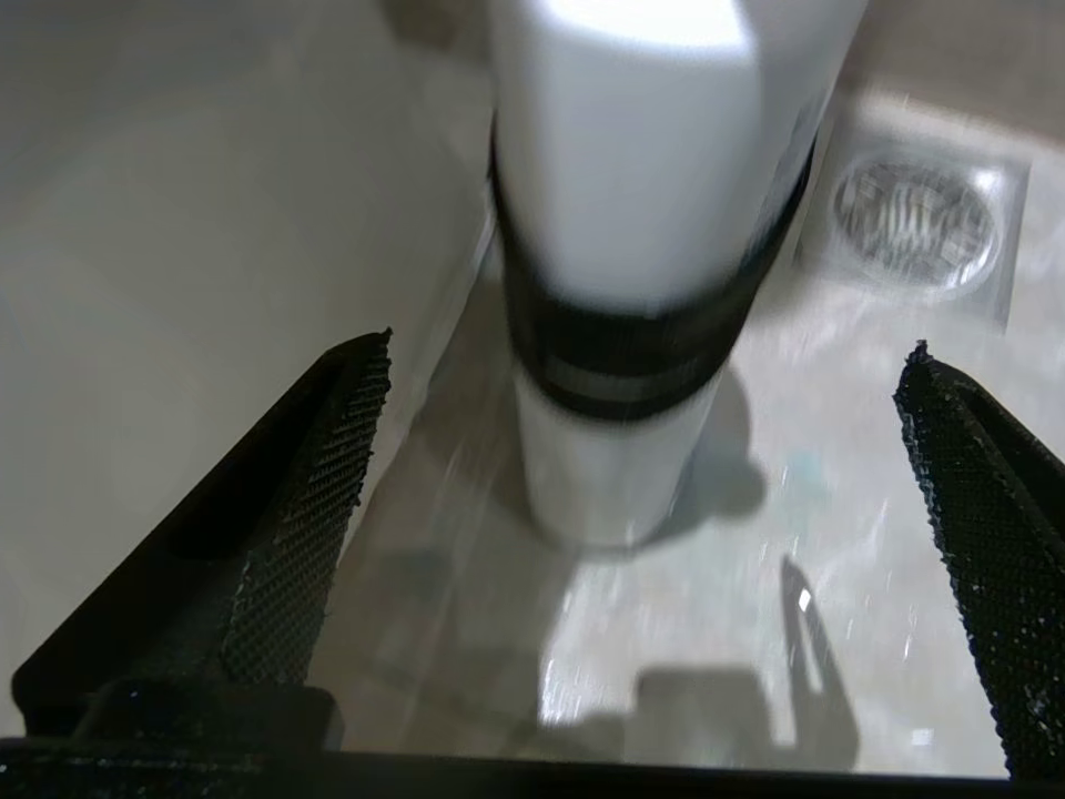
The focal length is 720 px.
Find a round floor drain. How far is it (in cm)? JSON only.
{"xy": [910, 212], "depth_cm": 37.9}
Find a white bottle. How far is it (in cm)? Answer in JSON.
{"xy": [663, 92], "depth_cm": 9.2}
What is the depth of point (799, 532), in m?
0.303
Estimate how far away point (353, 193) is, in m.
0.246
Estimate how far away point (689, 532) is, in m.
0.303
